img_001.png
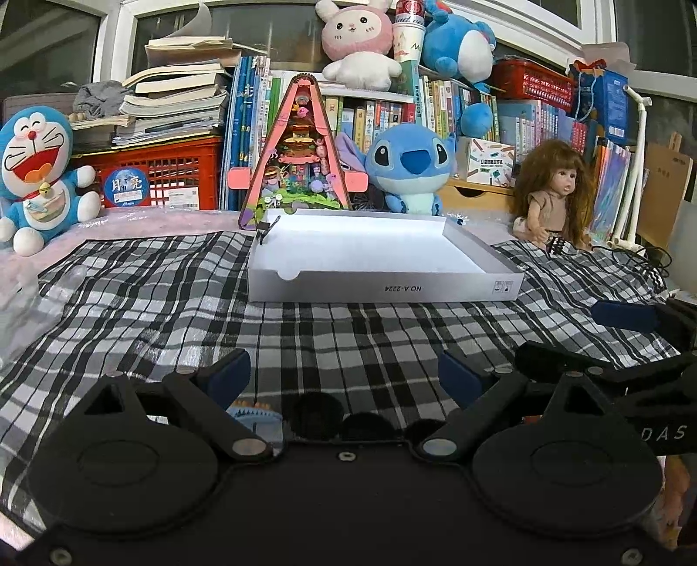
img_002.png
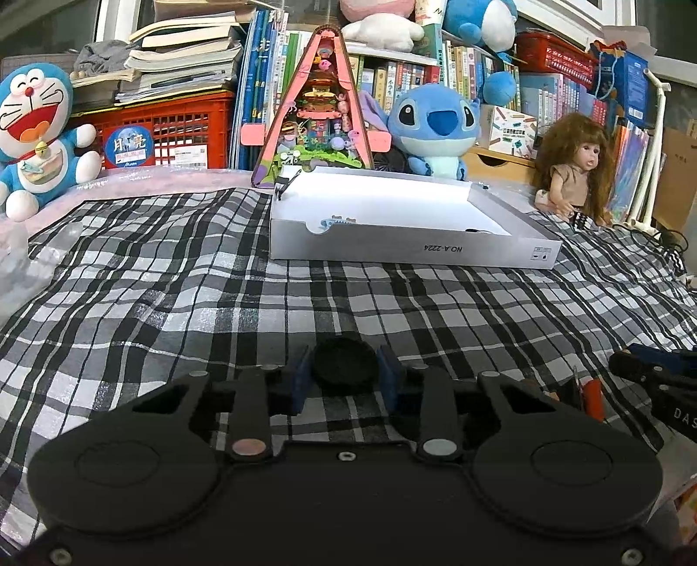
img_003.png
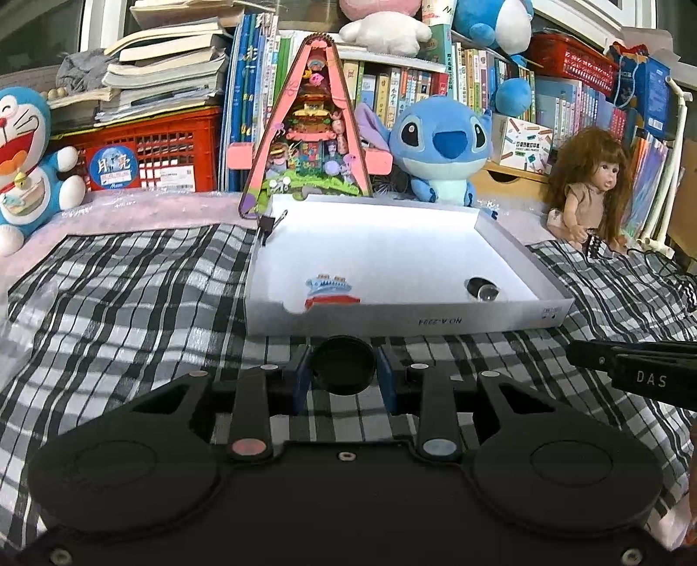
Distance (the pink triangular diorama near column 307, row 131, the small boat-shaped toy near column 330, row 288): 0.225 m.
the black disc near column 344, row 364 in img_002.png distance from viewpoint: 0.158 m.
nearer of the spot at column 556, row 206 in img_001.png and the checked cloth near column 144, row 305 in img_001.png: The checked cloth near column 144, row 305 in img_001.png.
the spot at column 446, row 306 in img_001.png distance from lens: 0.325 m.
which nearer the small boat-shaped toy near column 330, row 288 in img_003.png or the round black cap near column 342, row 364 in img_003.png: The round black cap.
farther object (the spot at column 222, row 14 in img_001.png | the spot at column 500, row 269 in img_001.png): The spot at column 222, row 14 in img_001.png.
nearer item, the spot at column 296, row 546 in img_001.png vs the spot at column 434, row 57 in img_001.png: The spot at column 296, row 546 in img_001.png.
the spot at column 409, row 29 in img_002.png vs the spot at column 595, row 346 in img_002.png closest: The spot at column 595, row 346 in img_002.png.
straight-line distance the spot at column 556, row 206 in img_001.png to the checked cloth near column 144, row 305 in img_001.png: 0.722 m.
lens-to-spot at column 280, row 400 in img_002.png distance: 0.093 m.
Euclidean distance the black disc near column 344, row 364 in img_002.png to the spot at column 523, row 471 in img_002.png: 0.117 m.
